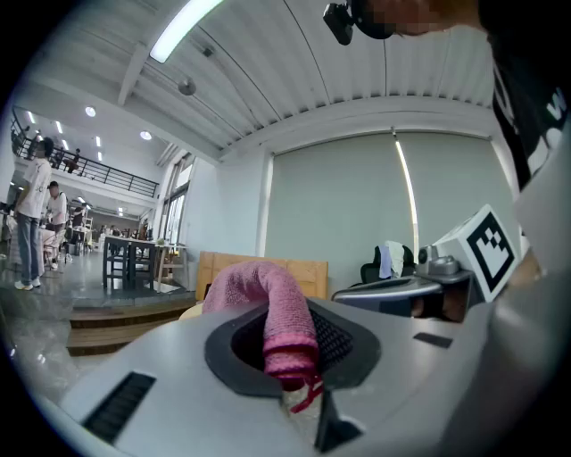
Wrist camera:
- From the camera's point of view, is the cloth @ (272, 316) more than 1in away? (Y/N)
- Y.
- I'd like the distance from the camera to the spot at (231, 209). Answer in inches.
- 77.5in.
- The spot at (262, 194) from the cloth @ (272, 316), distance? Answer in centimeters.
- 183.4cm.
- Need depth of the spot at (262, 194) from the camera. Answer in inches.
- 70.6in.
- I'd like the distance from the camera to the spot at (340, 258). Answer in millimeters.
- 1343mm.
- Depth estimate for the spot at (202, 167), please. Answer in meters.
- 2.840m.
